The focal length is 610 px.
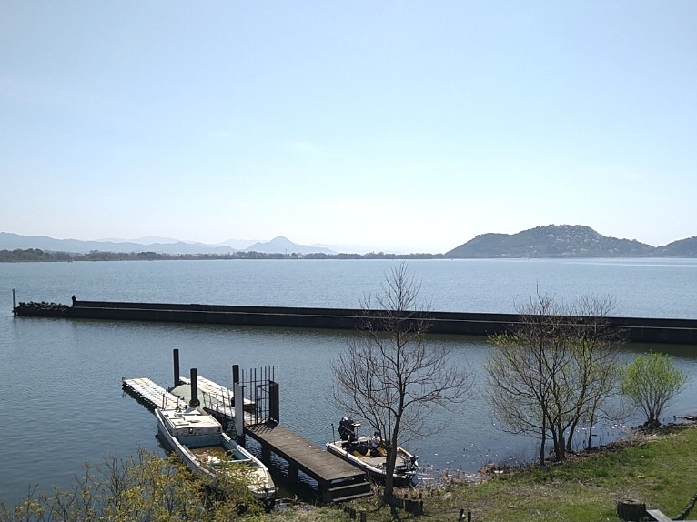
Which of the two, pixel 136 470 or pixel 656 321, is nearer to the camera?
pixel 136 470

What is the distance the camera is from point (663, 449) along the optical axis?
60.9 ft

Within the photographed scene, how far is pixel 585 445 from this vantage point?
22.3 meters

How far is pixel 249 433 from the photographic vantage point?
71.8ft

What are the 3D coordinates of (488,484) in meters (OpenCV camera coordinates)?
(3.91, 6.27, 17.08)

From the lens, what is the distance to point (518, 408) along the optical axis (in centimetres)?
2243

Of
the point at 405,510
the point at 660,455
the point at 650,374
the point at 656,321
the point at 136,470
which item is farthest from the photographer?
the point at 656,321

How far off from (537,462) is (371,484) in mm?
5853

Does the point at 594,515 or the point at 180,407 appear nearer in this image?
the point at 594,515

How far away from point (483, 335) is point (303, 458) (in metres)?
35.4

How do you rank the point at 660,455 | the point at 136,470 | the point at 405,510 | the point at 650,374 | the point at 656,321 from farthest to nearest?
the point at 656,321, the point at 650,374, the point at 660,455, the point at 405,510, the point at 136,470

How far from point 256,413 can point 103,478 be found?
666cm

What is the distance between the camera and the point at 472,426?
80.8 feet

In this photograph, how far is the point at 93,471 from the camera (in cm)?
1945

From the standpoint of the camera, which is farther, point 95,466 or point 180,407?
point 180,407

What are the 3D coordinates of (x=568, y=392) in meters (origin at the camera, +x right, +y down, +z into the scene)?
(7.09, 4.25, 19.68)

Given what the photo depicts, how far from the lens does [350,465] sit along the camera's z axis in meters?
18.5

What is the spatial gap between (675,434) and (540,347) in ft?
21.4

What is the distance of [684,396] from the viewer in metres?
30.7

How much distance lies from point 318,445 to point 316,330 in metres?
34.4

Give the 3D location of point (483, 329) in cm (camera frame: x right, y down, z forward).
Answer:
(1151, 587, 5195)

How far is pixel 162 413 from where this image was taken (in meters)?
23.8

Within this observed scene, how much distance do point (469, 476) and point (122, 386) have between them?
21.2m
